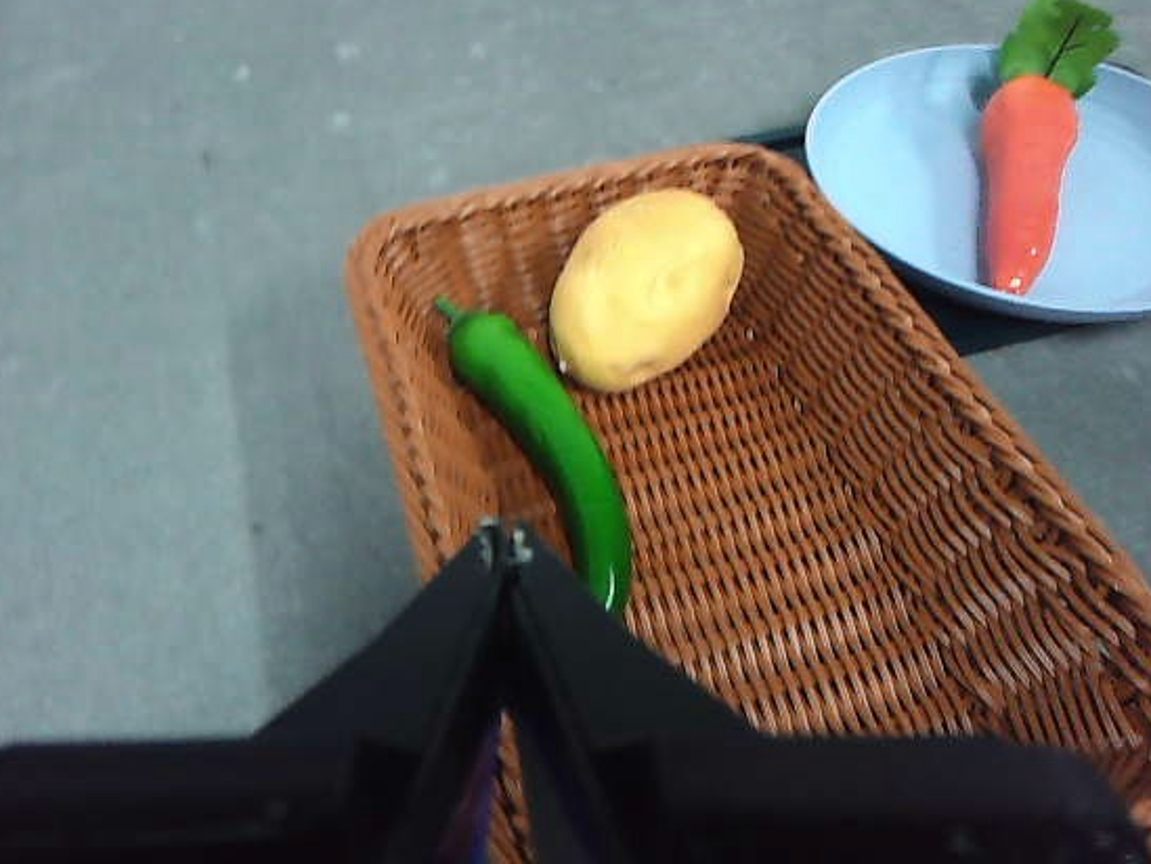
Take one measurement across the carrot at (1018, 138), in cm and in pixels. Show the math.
Actual span ≈ 4.2 cm
Edges: (982, 127), (1068, 154)
Span in the image = √((1068 − 982)² + (154 − 127)²) = 90 px
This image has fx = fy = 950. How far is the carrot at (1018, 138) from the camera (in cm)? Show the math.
Distance = focal length × actual span ÷ span in the image = 950 × 4.2 ÷ 90 = 44.3 cm
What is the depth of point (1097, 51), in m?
0.48
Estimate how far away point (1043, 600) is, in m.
0.29
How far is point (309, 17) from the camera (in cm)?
61.0
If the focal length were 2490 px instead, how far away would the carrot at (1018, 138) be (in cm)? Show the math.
Distance = focal length × actual span ÷ span in the image = 2490 × 4.2 ÷ 90 = 116.2 cm
